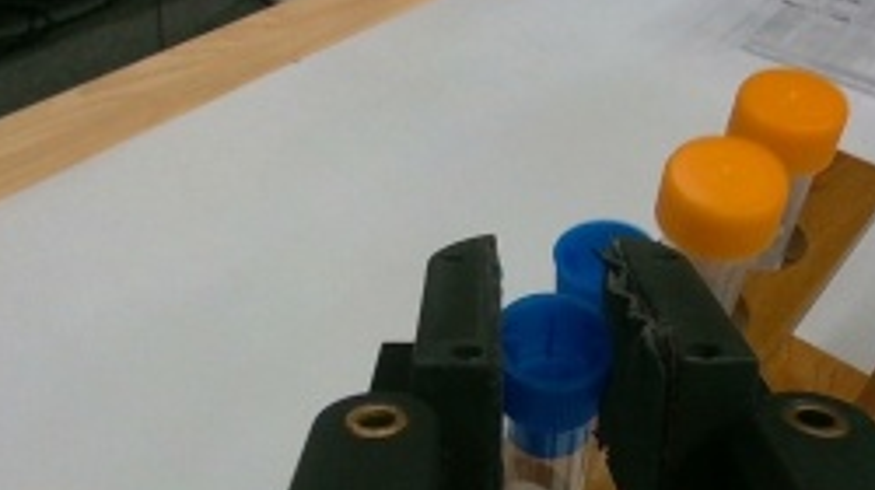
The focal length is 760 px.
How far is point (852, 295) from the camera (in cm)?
27.9
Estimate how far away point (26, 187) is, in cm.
35.6
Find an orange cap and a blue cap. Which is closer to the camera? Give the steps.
Orange cap: at (722, 183), depth ~ 12.6 cm
Blue cap: at (554, 334), depth ~ 9.0 cm
Depths: 9.0 < 12.6
Closer: blue cap
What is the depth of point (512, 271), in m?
0.289
